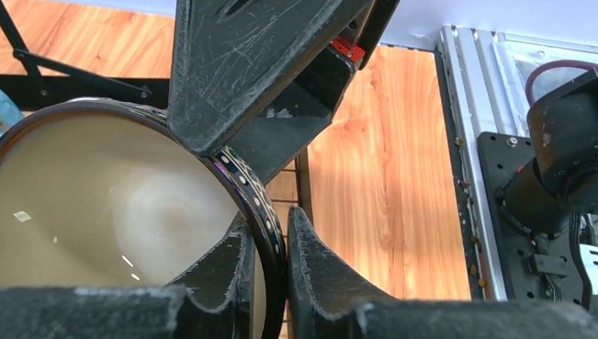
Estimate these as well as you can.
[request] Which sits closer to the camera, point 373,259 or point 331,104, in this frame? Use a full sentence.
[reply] Depth-wise, of point 373,259 and point 331,104, the nearer is point 331,104.
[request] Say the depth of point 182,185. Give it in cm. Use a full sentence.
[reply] From the lens, point 182,185 is about 15.2cm away.
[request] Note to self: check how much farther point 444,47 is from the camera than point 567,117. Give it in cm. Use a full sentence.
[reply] From the camera, point 444,47 is more distant than point 567,117 by 26.9cm.
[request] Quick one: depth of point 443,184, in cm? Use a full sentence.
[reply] Measured from the camera, point 443,184 is 42.6cm away.
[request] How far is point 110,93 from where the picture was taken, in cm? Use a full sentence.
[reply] Point 110,93 appears at a camera distance of 37.4cm.
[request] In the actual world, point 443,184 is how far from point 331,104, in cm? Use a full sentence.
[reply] Going straight from point 443,184 to point 331,104 covers 27.0cm.
